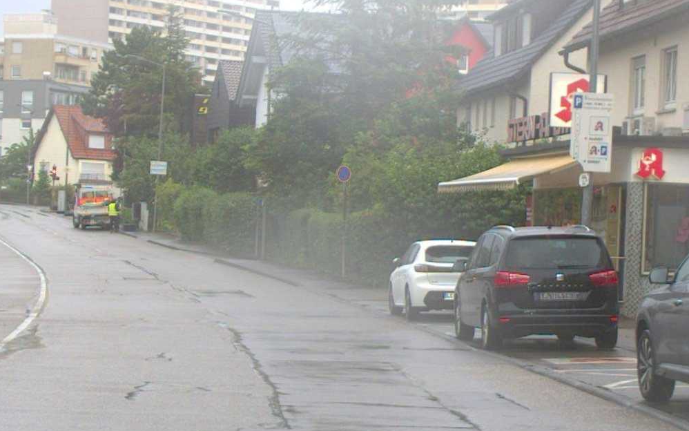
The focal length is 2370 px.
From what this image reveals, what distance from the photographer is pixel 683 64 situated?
51009 mm

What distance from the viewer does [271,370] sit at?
26814 millimetres

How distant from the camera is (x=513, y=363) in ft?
95.9

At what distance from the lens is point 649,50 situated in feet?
177

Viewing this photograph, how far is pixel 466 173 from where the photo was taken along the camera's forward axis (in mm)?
60457

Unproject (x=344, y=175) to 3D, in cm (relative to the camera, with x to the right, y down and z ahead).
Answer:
(-2, -128, 7528)

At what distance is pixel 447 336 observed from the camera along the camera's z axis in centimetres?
3593

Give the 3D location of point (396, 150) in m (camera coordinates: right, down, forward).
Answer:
(1.65, -2.02, 75.03)

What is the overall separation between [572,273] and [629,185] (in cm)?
1402

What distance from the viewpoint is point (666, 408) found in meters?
21.9

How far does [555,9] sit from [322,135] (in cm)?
1218

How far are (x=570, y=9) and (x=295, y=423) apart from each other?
49.7 meters

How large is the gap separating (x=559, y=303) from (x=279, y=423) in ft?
43.4

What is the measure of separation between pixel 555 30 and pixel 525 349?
122 ft

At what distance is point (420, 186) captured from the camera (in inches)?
2373

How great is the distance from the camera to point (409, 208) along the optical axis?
60547mm

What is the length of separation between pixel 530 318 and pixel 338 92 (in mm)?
47077

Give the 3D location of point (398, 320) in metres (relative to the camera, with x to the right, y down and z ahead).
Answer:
(0.92, 1.78, 40.57)
